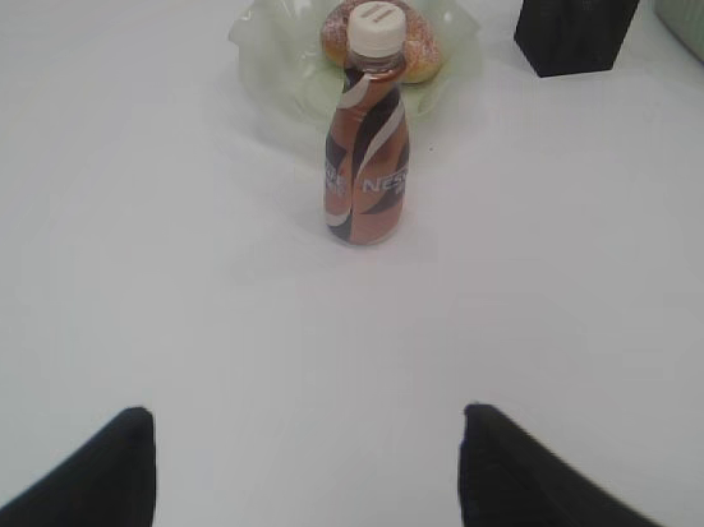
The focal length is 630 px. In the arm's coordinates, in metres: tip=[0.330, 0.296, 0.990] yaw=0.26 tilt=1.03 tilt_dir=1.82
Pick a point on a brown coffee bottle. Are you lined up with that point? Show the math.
Brown coffee bottle: at (364, 167)
Where the gripper would land, going straight down: below the image
Gap right in the image: about 0.042 m
Gap up in the image: about 0.261 m
Image right, in the arm's axes = (cos(yaw), sin(yaw)) = (cos(0.26), sin(0.26)) = (0.966, 0.257)
Image up, in the arm's axes = (-sin(yaw), cos(yaw)) = (-0.257, 0.966)
Move = gap right * image right + gap up * image up = 0.042 * (0.966, 0.257) + 0.261 * (-0.257, 0.966) = (-0.027, 0.263) m
New position = tip + move = (0.330, 0.296) + (-0.027, 0.263) = (0.303, 0.559) m
Length of the move = sqrt((-0.027)^2 + 0.263^2) = 0.264 m
Lined up (within 0.02 m)? 0.264 >= 0.02, so no
